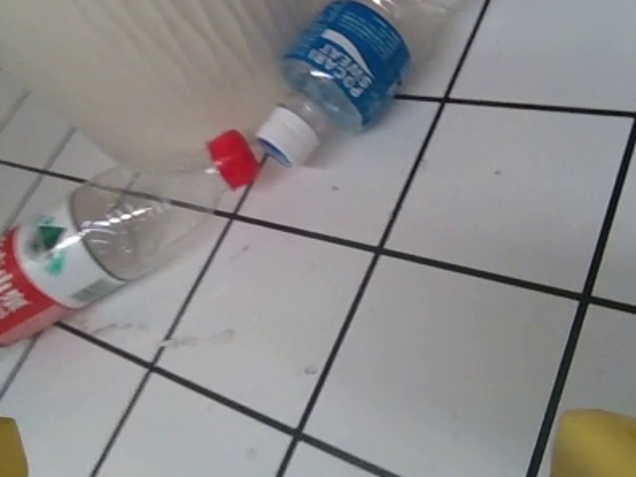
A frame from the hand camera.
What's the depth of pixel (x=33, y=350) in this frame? 39 cm
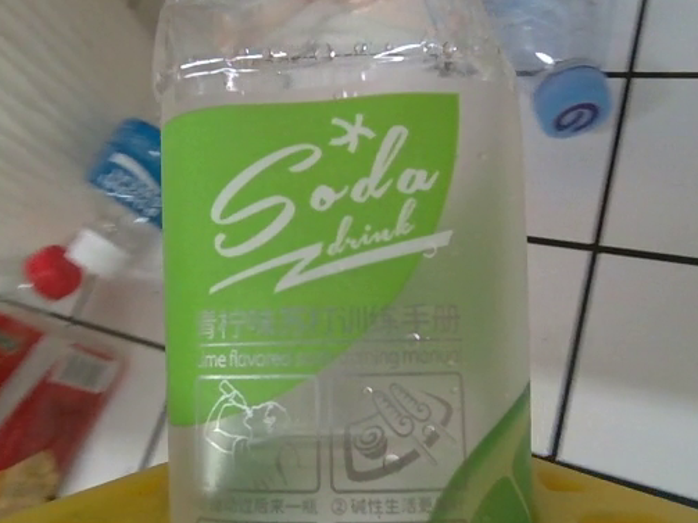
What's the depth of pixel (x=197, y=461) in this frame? 6 cm
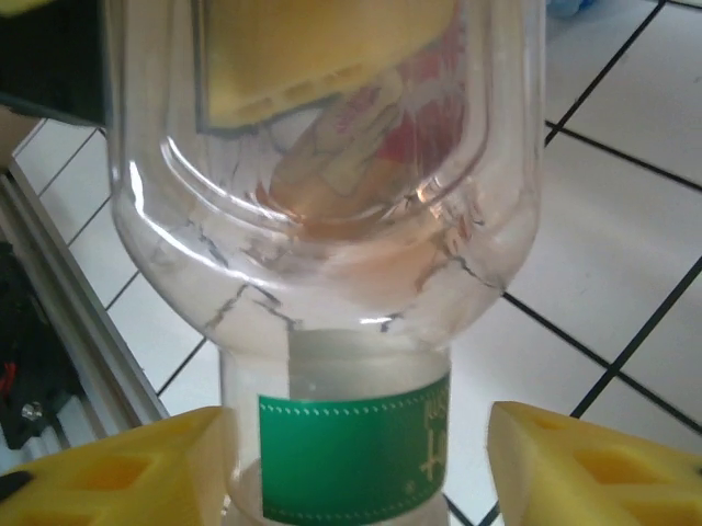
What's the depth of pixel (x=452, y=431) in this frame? 22 cm
